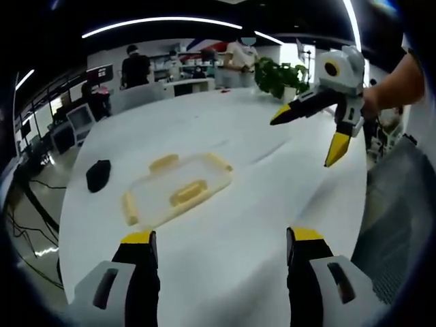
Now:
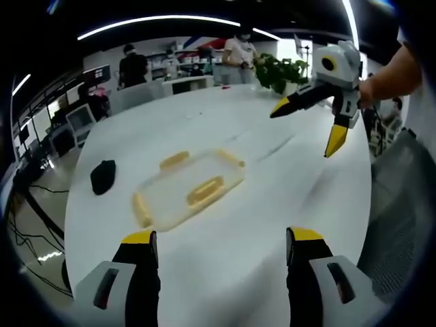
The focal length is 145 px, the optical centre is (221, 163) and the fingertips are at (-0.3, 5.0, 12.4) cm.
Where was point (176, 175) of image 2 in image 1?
[164, 177]
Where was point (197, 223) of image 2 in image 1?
[182, 223]
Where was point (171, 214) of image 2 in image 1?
[155, 214]
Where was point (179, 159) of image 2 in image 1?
[168, 162]
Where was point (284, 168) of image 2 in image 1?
[274, 174]
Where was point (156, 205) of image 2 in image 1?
[143, 205]
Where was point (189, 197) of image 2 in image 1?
[172, 199]
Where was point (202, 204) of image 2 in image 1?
[185, 206]
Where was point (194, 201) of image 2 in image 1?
[177, 203]
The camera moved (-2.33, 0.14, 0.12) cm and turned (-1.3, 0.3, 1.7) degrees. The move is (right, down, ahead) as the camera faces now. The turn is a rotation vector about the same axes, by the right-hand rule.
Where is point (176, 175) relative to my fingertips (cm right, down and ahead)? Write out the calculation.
In image 1: (164, 177)
Lens distortion: too large to triangulate
Estimated depth ~ 25.7 cm
Right of the camera ~ -8.4 cm
Down from the camera ~ 2.1 cm
From the fingertips = (right, down, depth) - fingertips = (-8.4, 2.1, 25.7) - (-0.3, 5.0, 12.4) = (-8.1, -2.9, 13.3) cm
Is that point where the fingertips would close? no
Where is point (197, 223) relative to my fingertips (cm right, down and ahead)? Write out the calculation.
In image 1: (182, 223)
Lens distortion: too large to triangulate
Estimated depth ~ 18.1 cm
Right of the camera ~ -3.2 cm
Down from the camera ~ 7.9 cm
From the fingertips = (right, down, depth) - fingertips = (-3.2, 7.9, 18.1) - (-0.3, 5.0, 12.4) = (-2.9, 2.9, 5.7) cm
Is that point where the fingertips would close? no
